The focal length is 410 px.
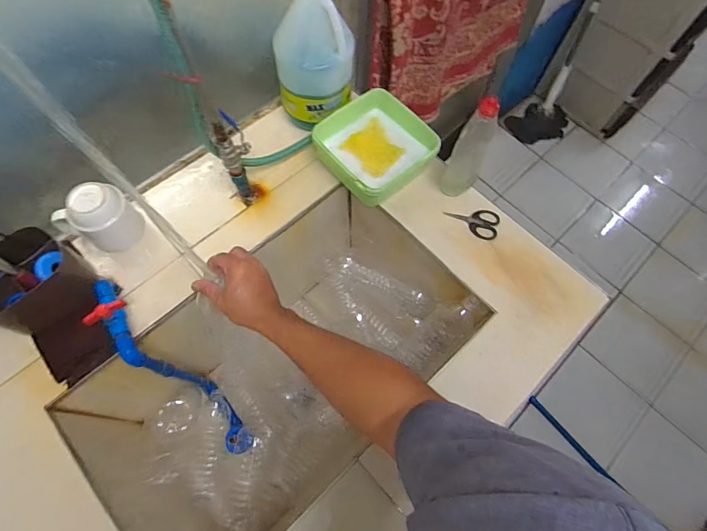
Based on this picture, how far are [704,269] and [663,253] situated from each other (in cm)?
23.0

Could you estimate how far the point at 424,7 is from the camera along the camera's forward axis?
1.052m

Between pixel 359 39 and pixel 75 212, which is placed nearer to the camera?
pixel 75 212

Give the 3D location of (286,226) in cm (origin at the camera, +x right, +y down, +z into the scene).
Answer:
(-13.7, -8.0, 83.7)

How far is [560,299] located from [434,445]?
0.544 metres

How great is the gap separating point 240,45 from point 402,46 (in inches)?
18.34

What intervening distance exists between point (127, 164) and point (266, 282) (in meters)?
0.512

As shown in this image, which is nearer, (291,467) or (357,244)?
(291,467)

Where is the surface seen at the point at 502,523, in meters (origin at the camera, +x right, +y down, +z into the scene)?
(0.079, 0.137, 0.218)

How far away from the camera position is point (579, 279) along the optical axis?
787 millimetres

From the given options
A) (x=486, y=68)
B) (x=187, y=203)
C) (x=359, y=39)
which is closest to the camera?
(x=187, y=203)

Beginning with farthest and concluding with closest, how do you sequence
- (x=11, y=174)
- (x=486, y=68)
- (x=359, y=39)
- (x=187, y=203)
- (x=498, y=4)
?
(x=486, y=68) → (x=498, y=4) → (x=359, y=39) → (x=187, y=203) → (x=11, y=174)

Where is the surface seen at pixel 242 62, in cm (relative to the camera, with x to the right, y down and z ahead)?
(-21.2, -38.8, 78.6)

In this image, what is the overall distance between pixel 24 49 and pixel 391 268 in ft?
2.556

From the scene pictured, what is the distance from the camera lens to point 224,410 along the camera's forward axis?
1021 millimetres

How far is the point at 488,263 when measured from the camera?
804 millimetres

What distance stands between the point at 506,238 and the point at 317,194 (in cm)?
40.1

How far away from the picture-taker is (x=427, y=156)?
829 millimetres

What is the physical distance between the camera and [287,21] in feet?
2.368

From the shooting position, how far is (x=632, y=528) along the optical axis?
19.7cm

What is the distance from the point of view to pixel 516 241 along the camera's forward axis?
82.9 cm

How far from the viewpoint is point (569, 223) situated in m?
2.275

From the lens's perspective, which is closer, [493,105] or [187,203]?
[493,105]
